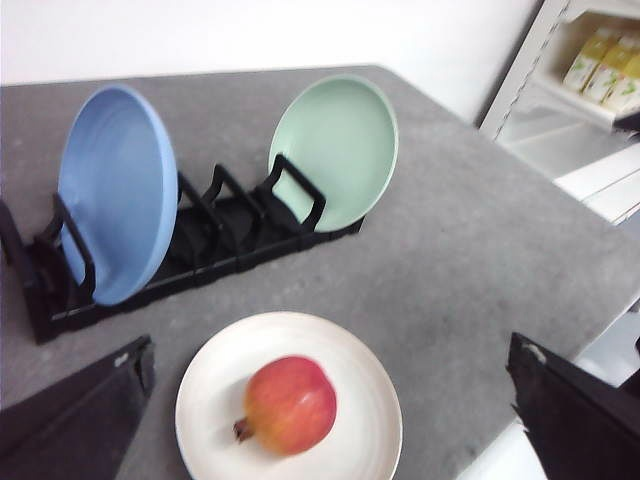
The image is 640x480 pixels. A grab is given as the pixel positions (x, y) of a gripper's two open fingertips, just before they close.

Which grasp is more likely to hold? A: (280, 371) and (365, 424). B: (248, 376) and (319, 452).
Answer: B

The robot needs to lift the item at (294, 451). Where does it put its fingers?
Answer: [[243, 384], [337, 425]]

